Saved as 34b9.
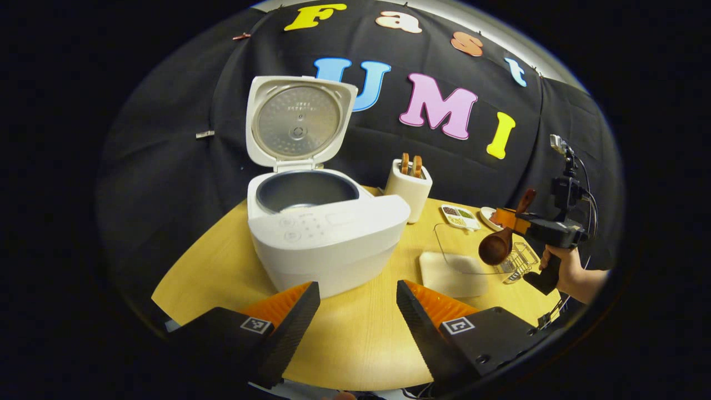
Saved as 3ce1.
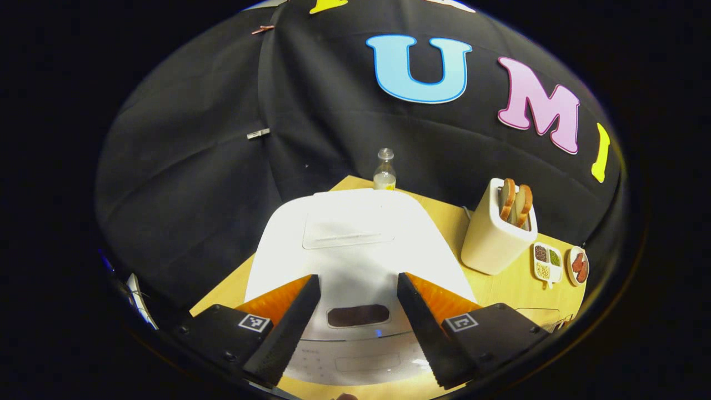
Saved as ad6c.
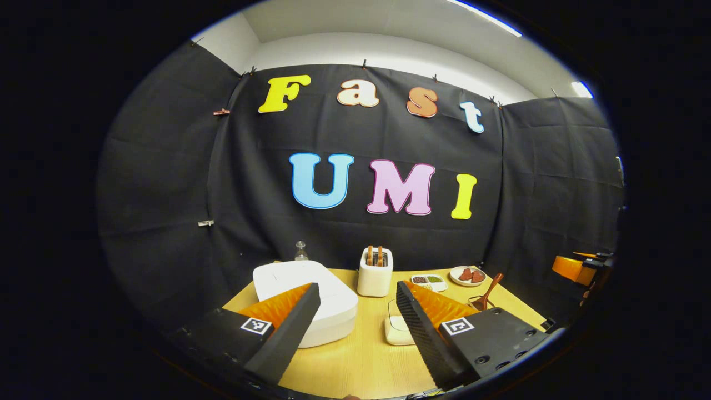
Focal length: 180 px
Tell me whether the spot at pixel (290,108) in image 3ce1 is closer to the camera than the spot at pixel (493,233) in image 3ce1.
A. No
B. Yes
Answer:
A.
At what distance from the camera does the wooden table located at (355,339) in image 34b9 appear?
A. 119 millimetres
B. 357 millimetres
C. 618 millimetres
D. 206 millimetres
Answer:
D.
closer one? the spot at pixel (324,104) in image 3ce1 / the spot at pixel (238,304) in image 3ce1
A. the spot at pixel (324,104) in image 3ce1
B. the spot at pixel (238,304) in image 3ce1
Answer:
B.
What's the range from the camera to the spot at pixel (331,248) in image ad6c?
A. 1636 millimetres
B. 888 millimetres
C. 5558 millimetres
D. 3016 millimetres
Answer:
B.
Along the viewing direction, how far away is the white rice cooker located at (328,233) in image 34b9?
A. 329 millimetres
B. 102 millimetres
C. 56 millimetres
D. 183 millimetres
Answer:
D.
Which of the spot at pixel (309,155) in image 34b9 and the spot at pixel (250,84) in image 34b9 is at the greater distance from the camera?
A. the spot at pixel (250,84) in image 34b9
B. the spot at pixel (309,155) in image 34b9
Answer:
A.
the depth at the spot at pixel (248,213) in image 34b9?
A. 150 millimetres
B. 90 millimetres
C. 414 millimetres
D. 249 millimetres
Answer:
D.
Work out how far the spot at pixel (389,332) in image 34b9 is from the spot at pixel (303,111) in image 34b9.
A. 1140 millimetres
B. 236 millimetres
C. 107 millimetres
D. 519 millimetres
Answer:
D.
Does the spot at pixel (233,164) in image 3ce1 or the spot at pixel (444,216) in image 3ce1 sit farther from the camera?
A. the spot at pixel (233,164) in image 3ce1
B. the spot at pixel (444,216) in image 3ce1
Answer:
A.
